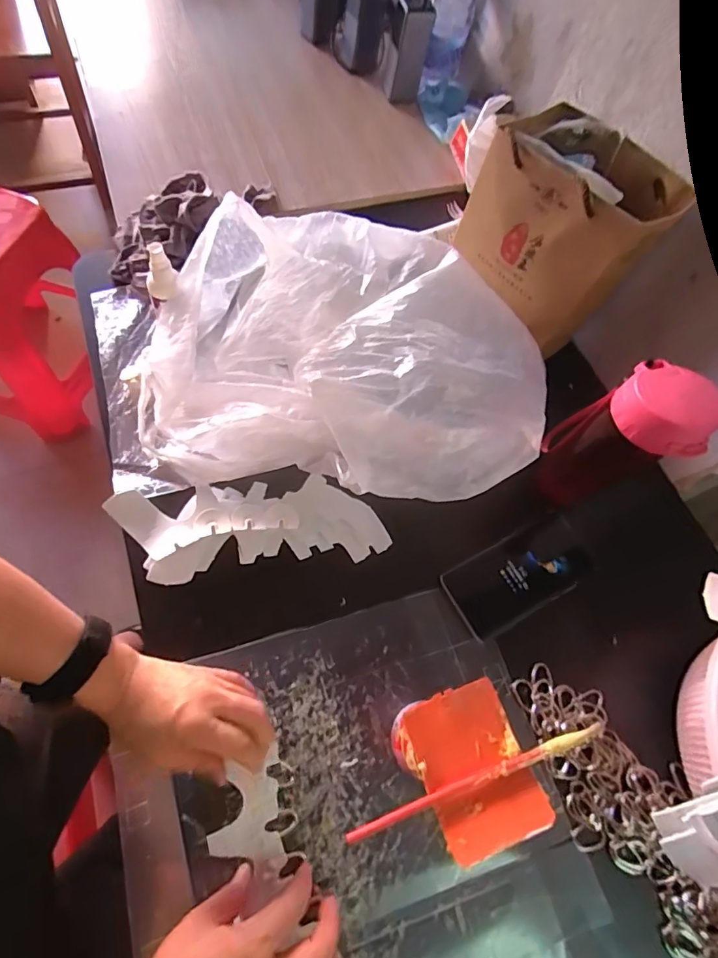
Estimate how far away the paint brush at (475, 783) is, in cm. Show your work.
Opposite edges: (344, 838), (604, 726)
True span across the view ≈ 20.4 cm
Span in pixels = √((604 - 344)² + (838 - 726)²) = 283 px
Focal length ≈ 490 px
Depth = focal length · true span / span in pixels = 490 · 20.4 / 283 = 35.3 cm
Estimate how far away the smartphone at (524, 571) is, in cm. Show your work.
Opposite edges: (457, 612), (575, 539)
True span across the view ≈ 14.1 cm
Span in pixels = √((575 - 457)² + (612 - 539)²) = 139 px
Depth = focal length · true span / span in pixels = 490 · 14.1 / 139 = 49.7 cm
